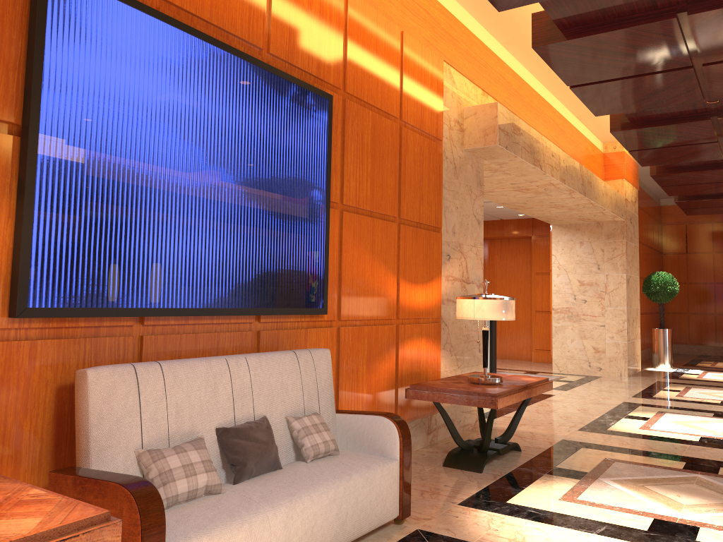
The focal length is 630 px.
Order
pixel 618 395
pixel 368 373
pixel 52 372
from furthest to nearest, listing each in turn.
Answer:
pixel 618 395 > pixel 368 373 > pixel 52 372

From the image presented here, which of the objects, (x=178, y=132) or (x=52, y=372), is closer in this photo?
(x=52, y=372)

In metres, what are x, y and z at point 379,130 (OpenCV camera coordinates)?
(0.14, -0.88, 4.77)

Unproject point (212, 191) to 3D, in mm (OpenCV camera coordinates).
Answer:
(-772, -283, 3250)

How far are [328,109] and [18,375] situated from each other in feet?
8.10

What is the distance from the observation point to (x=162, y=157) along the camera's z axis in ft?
9.80

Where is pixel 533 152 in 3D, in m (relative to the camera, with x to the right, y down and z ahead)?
(1.89, -1.03, 6.88)

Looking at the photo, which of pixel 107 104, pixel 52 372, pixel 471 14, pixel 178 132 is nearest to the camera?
pixel 52 372

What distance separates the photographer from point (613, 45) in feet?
16.3

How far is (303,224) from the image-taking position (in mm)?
3870

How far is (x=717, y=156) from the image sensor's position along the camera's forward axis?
8.50 m

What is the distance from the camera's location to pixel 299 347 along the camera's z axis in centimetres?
388

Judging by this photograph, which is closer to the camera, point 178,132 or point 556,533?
point 178,132

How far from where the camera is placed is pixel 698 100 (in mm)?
6233

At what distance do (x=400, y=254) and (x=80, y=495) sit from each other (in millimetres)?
3163

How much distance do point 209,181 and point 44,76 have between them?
0.93m

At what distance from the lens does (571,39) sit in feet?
16.0

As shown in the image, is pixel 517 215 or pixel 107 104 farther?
pixel 517 215

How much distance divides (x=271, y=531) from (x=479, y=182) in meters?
4.65

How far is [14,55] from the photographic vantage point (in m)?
2.46

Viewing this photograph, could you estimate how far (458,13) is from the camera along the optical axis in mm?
6186

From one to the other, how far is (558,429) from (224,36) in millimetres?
4840

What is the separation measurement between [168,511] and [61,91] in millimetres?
1736
